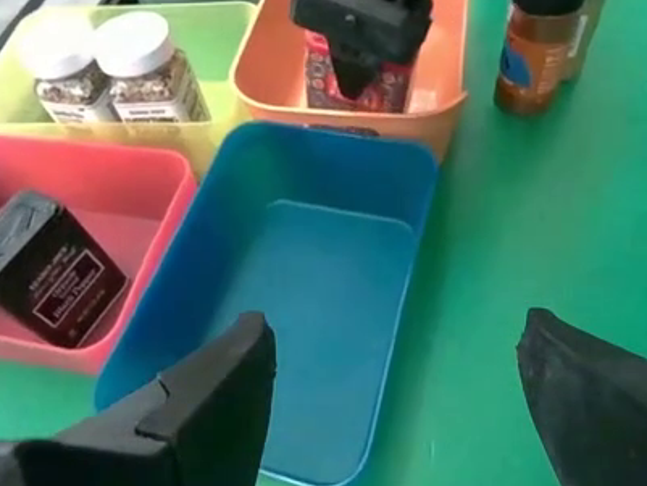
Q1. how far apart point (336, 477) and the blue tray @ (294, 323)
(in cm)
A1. 9 centimeters

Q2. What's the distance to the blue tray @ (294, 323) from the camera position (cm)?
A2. 32 centimeters

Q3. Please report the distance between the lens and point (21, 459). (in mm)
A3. 37 millimeters

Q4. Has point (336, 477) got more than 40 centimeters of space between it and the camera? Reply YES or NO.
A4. NO

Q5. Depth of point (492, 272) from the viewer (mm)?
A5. 320 millimeters

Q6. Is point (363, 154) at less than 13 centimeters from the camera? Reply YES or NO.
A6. NO

